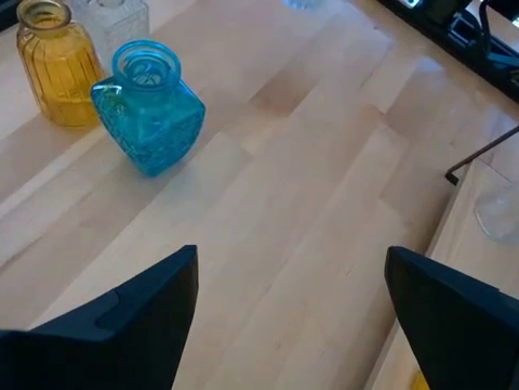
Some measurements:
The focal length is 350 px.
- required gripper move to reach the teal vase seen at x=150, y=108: left: 9.2 centimetres, then up: 2.9 centimetres, then forward: 17.1 centimetres
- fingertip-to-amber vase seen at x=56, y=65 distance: 27.4 centimetres
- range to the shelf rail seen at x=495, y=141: 38.3 centimetres
